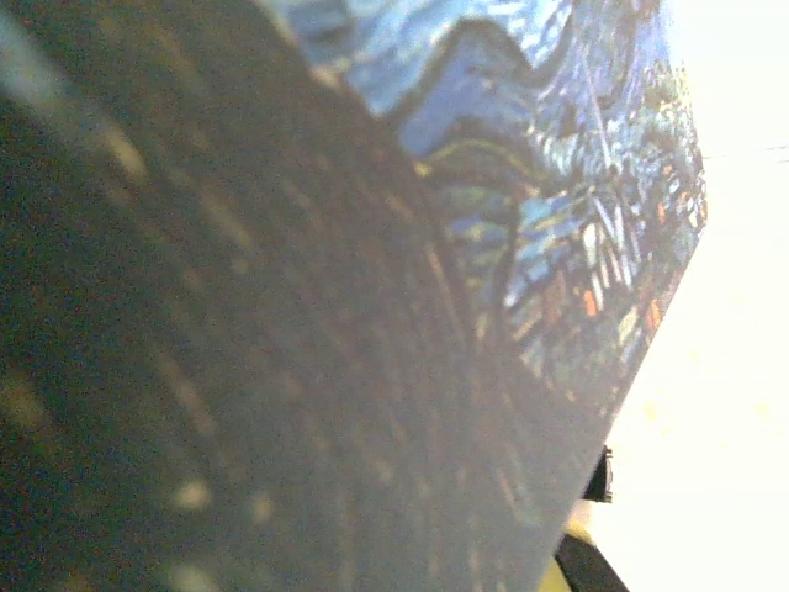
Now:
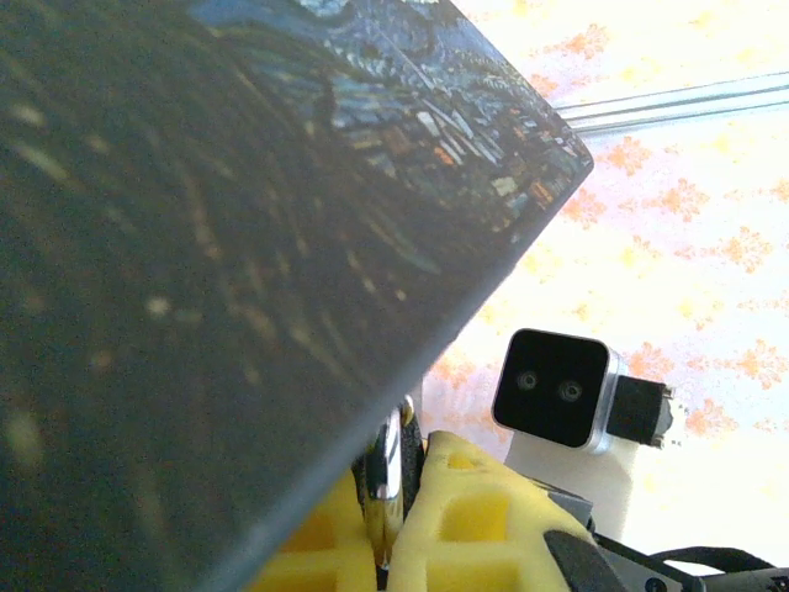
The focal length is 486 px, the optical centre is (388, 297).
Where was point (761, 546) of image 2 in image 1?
out of view
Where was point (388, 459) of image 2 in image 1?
moved
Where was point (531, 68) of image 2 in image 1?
hidden
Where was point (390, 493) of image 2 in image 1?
moved
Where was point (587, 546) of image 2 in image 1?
on the gripper
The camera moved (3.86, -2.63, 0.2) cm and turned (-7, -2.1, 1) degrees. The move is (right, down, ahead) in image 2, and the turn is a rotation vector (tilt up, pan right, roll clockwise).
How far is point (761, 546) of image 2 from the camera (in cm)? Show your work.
Match in image 1: out of view, so can't triangulate
Depth by eye: about 54.0 cm
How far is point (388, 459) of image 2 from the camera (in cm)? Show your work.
Match in image 1: it moved, so can't triangulate
Depth by eye: about 6.8 cm
